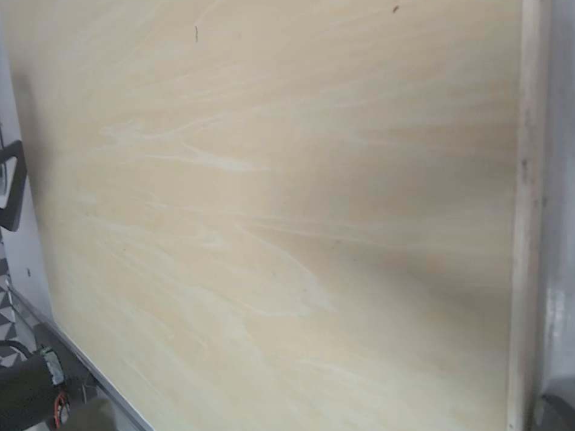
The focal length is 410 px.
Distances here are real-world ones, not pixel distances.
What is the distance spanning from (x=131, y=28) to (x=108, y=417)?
15.7cm

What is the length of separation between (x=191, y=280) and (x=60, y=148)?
6.63 inches

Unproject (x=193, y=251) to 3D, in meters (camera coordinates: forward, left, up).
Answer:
(0.183, 0.041, -0.015)

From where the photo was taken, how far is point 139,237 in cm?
22.0

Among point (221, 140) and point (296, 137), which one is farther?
point (221, 140)

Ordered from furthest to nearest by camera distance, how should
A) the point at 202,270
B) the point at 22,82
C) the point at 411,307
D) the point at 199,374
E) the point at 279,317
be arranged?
the point at 22,82, the point at 199,374, the point at 202,270, the point at 279,317, the point at 411,307

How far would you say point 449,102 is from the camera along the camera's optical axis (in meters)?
0.091

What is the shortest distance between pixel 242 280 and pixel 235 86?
0.226 ft

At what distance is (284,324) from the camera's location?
14.8cm

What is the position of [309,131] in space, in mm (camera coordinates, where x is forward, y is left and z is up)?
(122, -7, 24)

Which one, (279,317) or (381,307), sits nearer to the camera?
(381,307)

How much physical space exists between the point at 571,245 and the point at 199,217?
13.0 cm

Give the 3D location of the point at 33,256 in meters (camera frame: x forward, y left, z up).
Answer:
(0.437, 0.269, -0.039)

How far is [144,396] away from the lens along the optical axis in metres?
0.261

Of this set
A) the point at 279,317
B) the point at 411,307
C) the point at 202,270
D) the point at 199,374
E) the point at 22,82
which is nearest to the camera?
the point at 411,307

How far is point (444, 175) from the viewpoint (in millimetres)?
96

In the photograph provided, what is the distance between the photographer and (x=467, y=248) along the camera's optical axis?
0.316ft

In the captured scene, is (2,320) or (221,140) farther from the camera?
(2,320)

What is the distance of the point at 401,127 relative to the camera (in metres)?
0.100

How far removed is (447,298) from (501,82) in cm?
4.9

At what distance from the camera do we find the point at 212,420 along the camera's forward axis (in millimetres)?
203

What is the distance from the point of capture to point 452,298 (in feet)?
0.332
